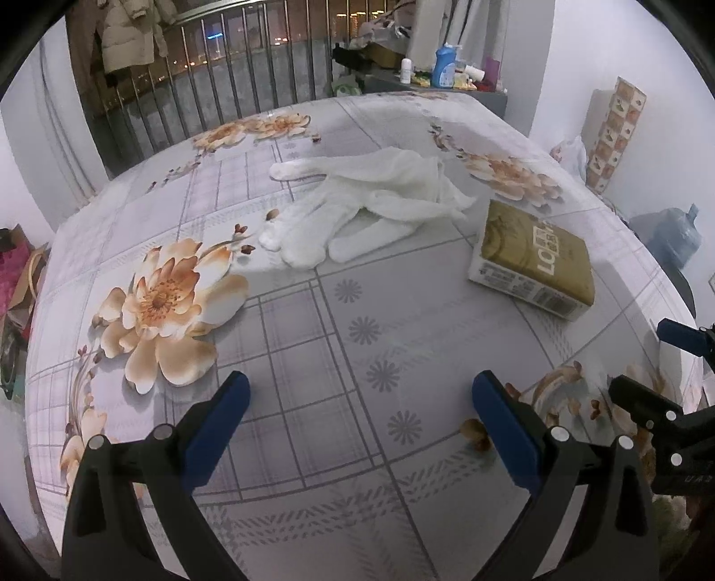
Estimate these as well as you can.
Operator: How far are the surface at [372, 250] and the surface at [394, 207] from each other?
Robot: Just about 1.7 inches.
Operator: How far is the surface at [511, 292] from me, looking through this camera?
Robot: Approximately 5.7 inches.
Operator: From where this photo was taken, how far away is the floral bedsheet at [313, 340]?
Robot: 5.4 inches.
